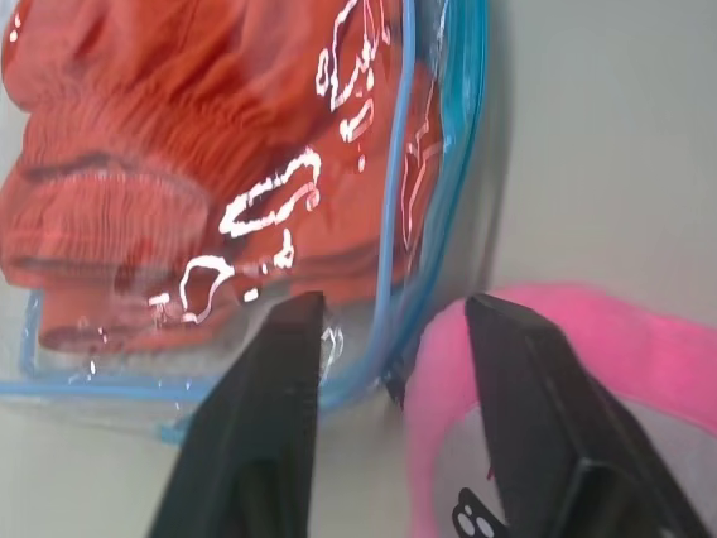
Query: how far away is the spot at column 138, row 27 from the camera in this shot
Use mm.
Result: 168 mm
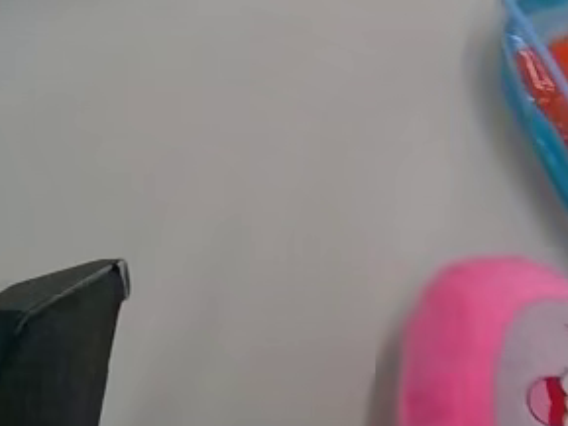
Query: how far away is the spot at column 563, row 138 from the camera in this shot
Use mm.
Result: 259 mm
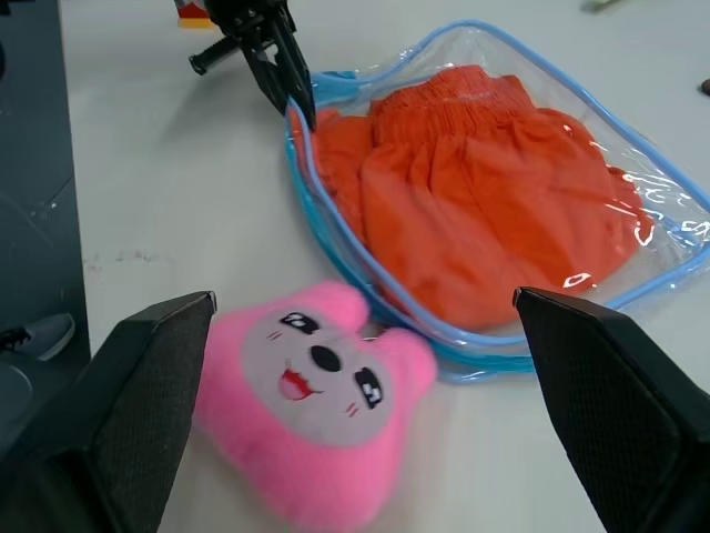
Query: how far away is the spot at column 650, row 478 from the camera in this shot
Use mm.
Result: 60 mm
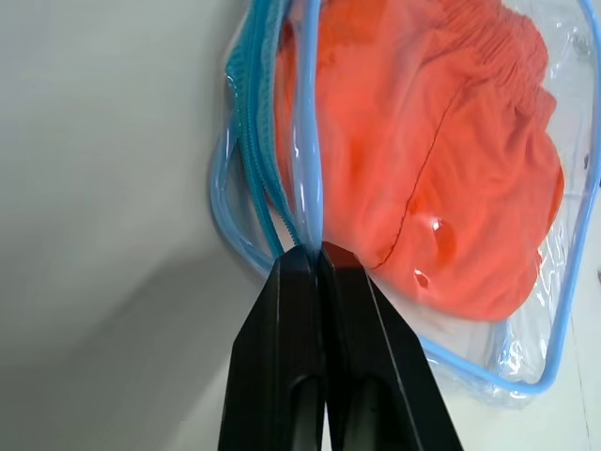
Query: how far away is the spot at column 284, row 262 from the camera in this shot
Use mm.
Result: 78 mm
